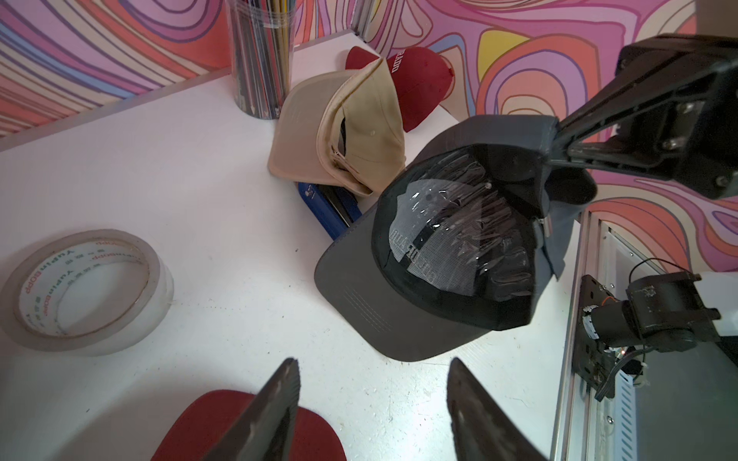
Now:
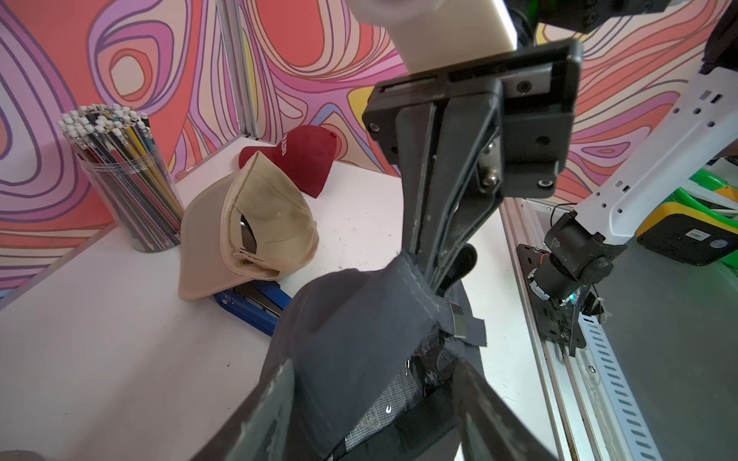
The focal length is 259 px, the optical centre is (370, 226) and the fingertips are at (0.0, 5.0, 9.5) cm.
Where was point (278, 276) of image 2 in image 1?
[368, 194]
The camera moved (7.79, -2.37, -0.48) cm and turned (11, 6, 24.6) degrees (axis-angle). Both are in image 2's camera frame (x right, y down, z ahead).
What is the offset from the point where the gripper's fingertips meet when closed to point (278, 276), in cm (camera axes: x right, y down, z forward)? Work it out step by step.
Match in image 1: (368, 194)
Lens distortion: small
Corrected for the turn = (368, 194) rotated by (-11, -6, -24.6) degrees = (339, 252)
Parallax in x = 339 - 278 = 61 px
Pixels from centre = 339 - 370 = -31 px
Depth = (focal length * move right - pixels from centre * move ahead) / parallax = (259 * 7.79 - (-31) * (-0.48)) / 61 = (2017.61 - 14.88) / 61 = 2002.73 / 61 = 32.8 cm
Right of the camera ~ -11.6 cm
Down from the camera ~ 6.0 cm
Offset = (right, down, depth) - fingertips = (-11.6, 6.0, 32.8) - (0.0, 5.0, 9.5) = (-11.6, 1.0, 23.3) cm
Between the fingers? no
